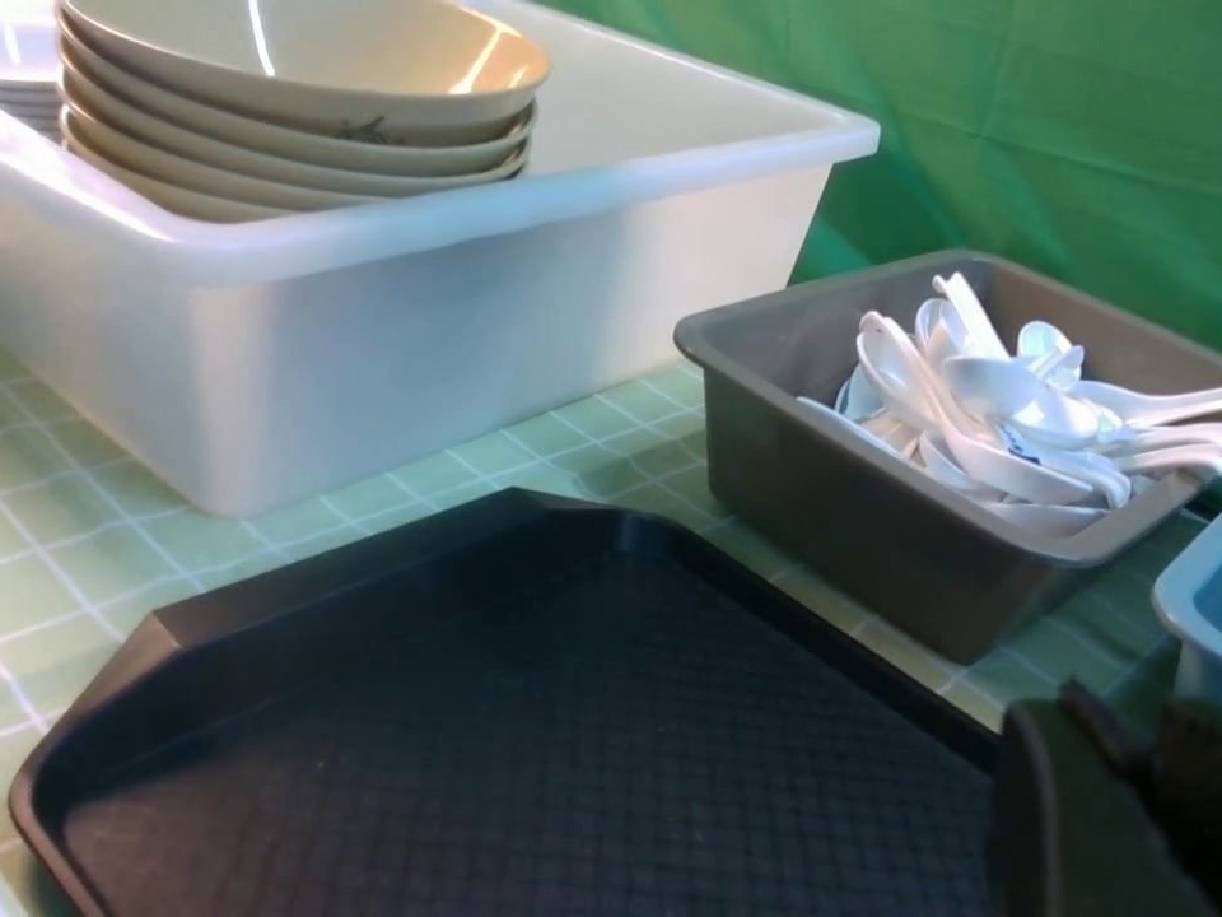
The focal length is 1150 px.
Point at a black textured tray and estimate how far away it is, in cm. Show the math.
Pixel: (513, 740)
Opposite edges: (74, 703), (950, 703)
Apparent size = 950 − 74 = 876 px
True size ≈ 31.8 cm
Depth = focal length × true size ÷ apparent size = 1150 × 31.8 ÷ 876 = 41.7 cm
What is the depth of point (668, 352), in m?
0.68
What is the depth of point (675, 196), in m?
0.59
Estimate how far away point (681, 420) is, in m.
0.64
